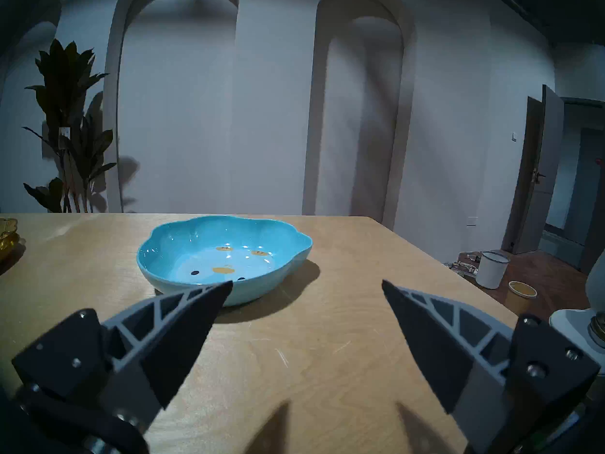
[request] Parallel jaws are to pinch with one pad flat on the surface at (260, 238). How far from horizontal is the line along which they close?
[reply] 25 deg
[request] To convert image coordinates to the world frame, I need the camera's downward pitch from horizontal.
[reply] 19 deg
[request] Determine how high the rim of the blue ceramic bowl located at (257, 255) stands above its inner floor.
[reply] 5 cm
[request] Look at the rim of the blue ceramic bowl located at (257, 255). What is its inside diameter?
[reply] 22 cm
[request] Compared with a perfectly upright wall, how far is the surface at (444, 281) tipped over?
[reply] 90 deg
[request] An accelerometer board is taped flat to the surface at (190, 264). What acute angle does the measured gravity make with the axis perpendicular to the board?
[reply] 1 deg
